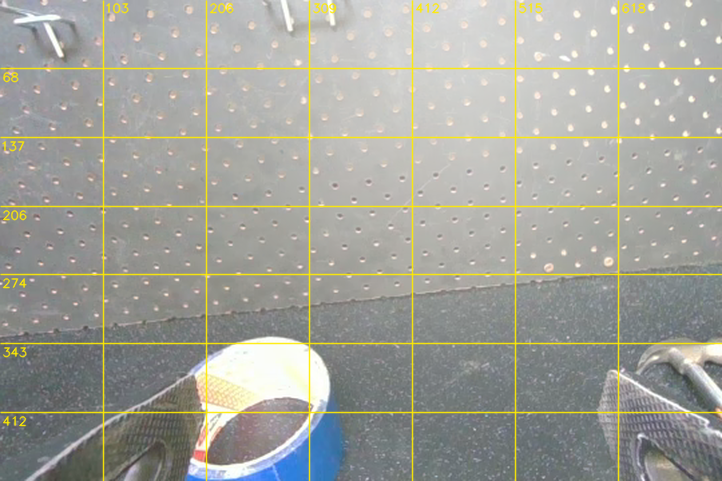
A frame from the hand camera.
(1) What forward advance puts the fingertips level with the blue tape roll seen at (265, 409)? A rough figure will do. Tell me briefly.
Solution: Looks like 13 cm.
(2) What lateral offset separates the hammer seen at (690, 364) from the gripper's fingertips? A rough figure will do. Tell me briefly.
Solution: Looks like 18 cm to the right.
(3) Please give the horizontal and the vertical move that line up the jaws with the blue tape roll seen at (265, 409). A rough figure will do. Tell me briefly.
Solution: The offset is 9 cm to the left and 16 cm down.
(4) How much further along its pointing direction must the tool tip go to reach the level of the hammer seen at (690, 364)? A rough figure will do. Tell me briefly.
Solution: Roughly 13 cm ahead of the tips.
